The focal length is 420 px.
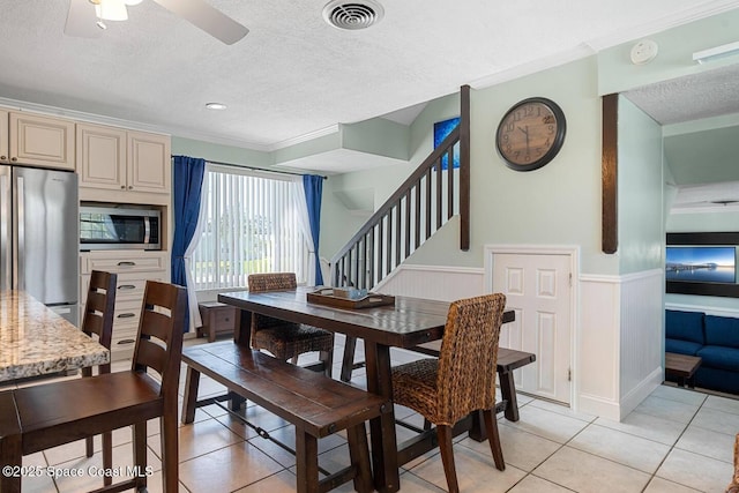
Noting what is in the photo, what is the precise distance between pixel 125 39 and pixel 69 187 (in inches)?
66.9

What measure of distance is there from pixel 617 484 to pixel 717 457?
2.48 ft

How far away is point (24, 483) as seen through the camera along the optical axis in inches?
82.2

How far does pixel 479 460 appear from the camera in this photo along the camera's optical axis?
7.67 feet

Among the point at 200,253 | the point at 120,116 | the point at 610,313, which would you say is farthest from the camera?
the point at 200,253

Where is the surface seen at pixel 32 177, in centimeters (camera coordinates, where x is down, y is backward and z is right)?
(-59, -355, -285)

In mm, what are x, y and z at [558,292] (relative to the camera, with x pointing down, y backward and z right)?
(342, -3107, 1397)

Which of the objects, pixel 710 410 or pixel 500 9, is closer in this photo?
pixel 500 9

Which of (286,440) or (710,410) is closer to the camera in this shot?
(286,440)

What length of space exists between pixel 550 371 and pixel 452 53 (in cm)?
244

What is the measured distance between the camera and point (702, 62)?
93.4 inches

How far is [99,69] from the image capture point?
128 inches

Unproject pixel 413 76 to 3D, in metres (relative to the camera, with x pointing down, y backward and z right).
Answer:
(-1.37, -3.38, 0.36)

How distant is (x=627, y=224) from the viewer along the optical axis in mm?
2959

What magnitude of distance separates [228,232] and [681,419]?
198 inches

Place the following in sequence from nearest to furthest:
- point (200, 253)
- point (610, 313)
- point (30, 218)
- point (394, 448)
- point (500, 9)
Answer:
point (394, 448), point (500, 9), point (610, 313), point (30, 218), point (200, 253)

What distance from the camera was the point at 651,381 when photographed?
3.40 metres

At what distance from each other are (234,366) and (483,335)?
1416 millimetres

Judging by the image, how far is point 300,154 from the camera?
5.34 meters

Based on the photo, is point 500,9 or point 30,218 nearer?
point 500,9

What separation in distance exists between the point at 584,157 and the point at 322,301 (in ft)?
6.83

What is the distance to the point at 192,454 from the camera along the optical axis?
2373mm

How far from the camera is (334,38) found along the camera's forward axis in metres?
2.74
